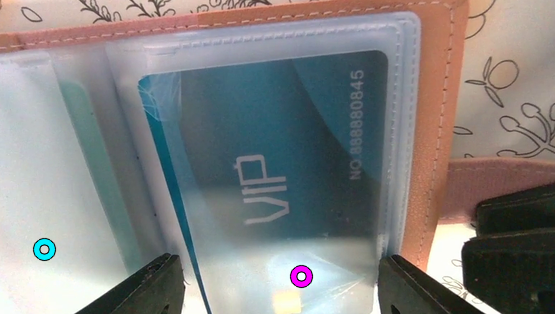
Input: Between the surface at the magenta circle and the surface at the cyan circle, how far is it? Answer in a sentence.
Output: Measured point to point, the surface at the cyan circle and the surface at the magenta circle are 0.085 m apart.
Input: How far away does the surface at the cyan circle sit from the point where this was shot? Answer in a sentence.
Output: The camera sees the surface at the cyan circle at a depth of 0.101 m.
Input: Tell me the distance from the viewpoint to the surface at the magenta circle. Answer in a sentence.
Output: The camera is separated from the surface at the magenta circle by 0.097 m.
